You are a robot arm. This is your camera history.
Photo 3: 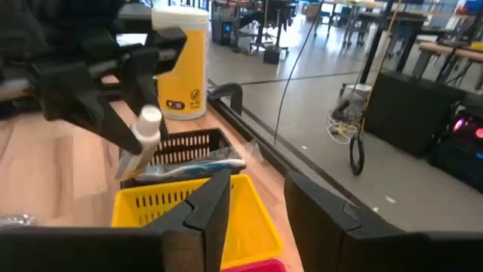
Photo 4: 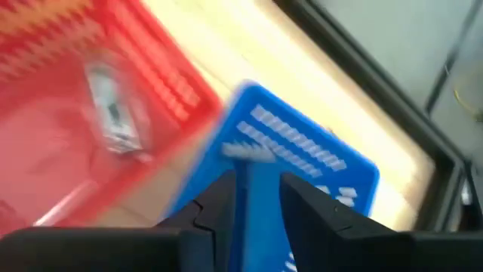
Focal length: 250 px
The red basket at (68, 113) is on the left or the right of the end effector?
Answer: Left
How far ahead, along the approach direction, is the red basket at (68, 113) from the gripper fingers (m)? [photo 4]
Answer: 0.059 m
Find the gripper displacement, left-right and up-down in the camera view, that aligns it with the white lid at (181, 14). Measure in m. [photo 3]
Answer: Left 0.114 m, then up 0.107 m
